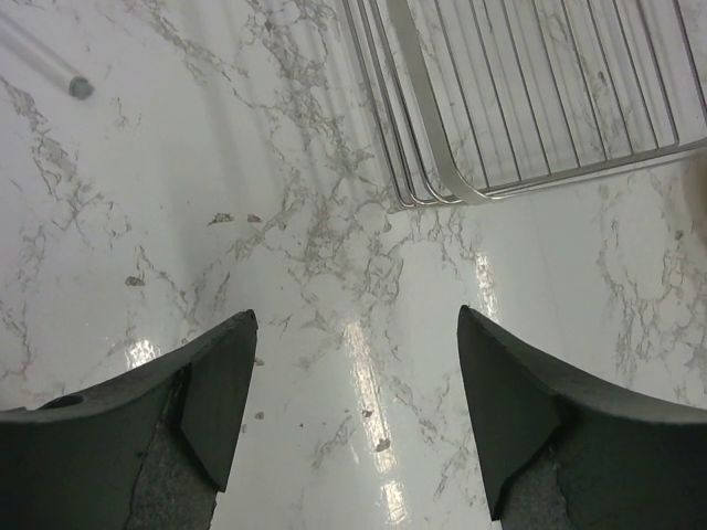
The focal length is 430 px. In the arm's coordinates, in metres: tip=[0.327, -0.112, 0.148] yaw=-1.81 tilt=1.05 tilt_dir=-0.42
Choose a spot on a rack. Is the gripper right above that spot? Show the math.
Rack: pixel (504, 98)
Where the gripper would land: (293, 325)
Offset right in the picture ~ 0.167 m
Offset up in the picture ~ 0.184 m
Picture right, in the arm's axes = (cos(yaw), sin(yaw)) = (cos(-1.81), sin(-1.81)) = (-0.237, -0.972)
Picture up, in the arm's axes = (-sin(yaw), cos(yaw)) = (0.972, -0.237)
Move = offset right * picture right + offset up * picture up = 0.167 * (-0.237, -0.972) + 0.184 * (0.972, -0.237) = (0.139, -0.206) m
Target = tip + move = (0.327, -0.112) + (0.139, -0.206) = (0.466, -0.318) m
Distance to move = sqrt(0.139**2 + (-0.206)**2) = 0.249 m
Lined up (within 0.02 m)? 0.249 >= 0.02, so no
